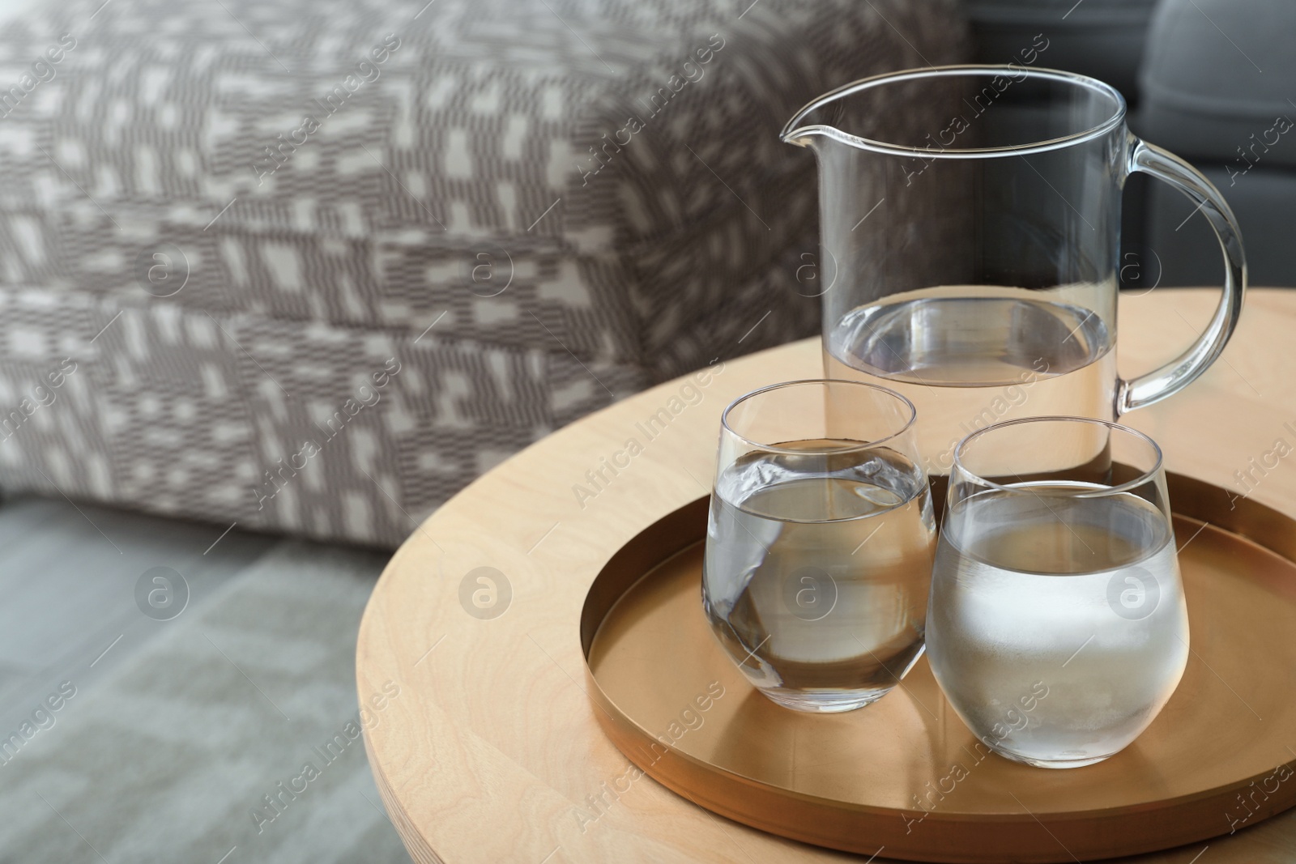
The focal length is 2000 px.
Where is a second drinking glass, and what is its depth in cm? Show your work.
Position in the image: (820, 542)
Edge pixels: (816, 381), (822, 710)
Span in pixels = sqrt((822 - 816)^2 + (710 - 381)^2) = 329 px
Actual span: about 11.9 cm
Distance = focal length * actual span / span in pixels = 2000 * 11.9 / 329 = 72.3 cm
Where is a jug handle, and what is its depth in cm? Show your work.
Position in the image: (1233, 280)
Edge pixels: (1181, 389), (1194, 168)
Span in pixels = sqrt((1194 - 1181)^2 + (389 - 168)^2) = 221 px
Actual span: about 9.3 cm
Distance = focal length * actual span / span in pixels = 2000 * 9.3 / 221 = 84.2 cm
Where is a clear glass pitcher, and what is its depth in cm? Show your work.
Position in the image: (988, 245)
Edge pixels: (813, 101), (1170, 393)
Span in pixels = sqrt((1170 - 813)^2 + (393 - 101)^2) = 461 px
Actual span: about 18.7 cm
Distance = focal length * actual span / span in pixels = 2000 * 18.7 / 461 = 81.1 cm
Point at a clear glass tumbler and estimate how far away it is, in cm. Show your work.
Position in the image: (1056, 591)
Edge pixels: (1056, 417), (1059, 767)
Span in pixels = sqrt((1059 - 1056)^2 + (767 - 417)^2) = 350 px
Actual span: about 11.9 cm
Distance = focal length * actual span / span in pixels = 2000 * 11.9 / 350 = 68.0 cm
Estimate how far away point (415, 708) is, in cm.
79.4
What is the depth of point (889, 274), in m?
0.814
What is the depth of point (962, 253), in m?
0.805
